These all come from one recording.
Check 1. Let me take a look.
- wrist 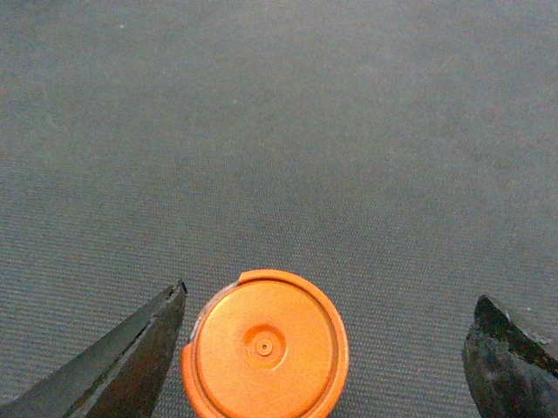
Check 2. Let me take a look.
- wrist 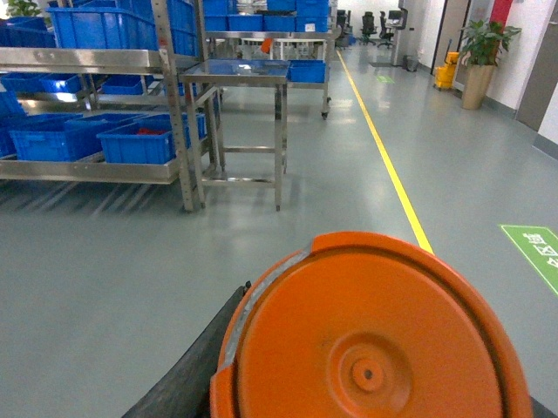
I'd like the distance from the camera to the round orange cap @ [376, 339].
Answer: It's 0.075 m away.
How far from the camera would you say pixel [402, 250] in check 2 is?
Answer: Pixel [402, 250] in check 2 sits about 0.071 m away.
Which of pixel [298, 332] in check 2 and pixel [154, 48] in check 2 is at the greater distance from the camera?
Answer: Pixel [154, 48] in check 2, by depth.
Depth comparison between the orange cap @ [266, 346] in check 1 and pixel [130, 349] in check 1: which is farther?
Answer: It would be the orange cap @ [266, 346] in check 1.
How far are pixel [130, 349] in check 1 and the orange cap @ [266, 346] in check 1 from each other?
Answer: approx 0.036 m
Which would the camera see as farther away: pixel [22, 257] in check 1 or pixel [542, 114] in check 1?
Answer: Pixel [542, 114] in check 1 is more distant.
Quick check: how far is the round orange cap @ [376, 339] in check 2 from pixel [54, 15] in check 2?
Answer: 1.956 m or so.
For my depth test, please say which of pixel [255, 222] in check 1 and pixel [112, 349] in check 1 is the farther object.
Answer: Pixel [255, 222] in check 1 is farther.
